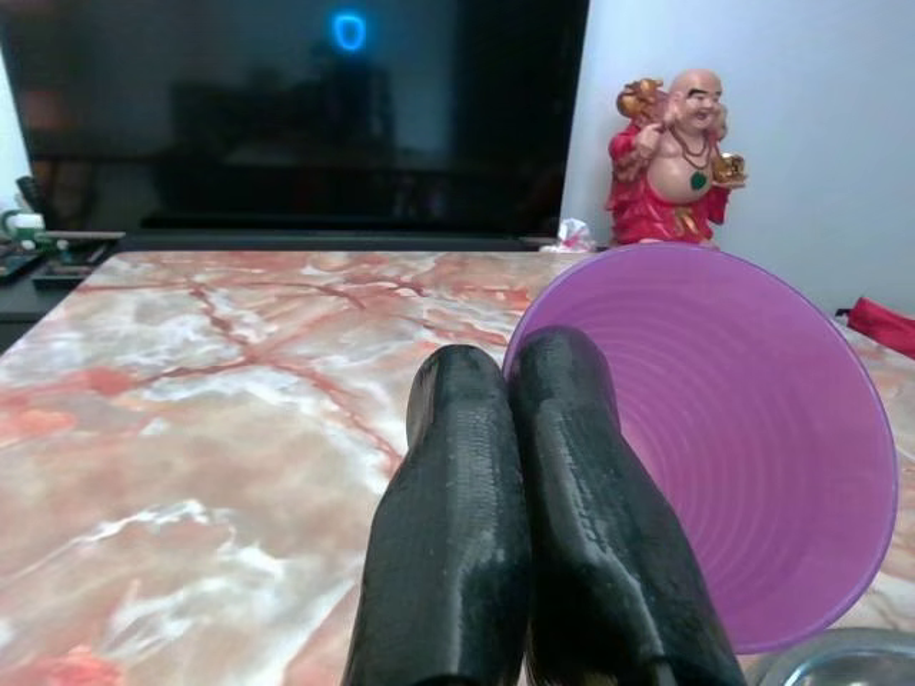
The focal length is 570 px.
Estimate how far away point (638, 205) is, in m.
1.30
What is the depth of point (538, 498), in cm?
6.5
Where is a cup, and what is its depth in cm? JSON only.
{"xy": [729, 428], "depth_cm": 13.8}
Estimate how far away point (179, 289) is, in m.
0.65
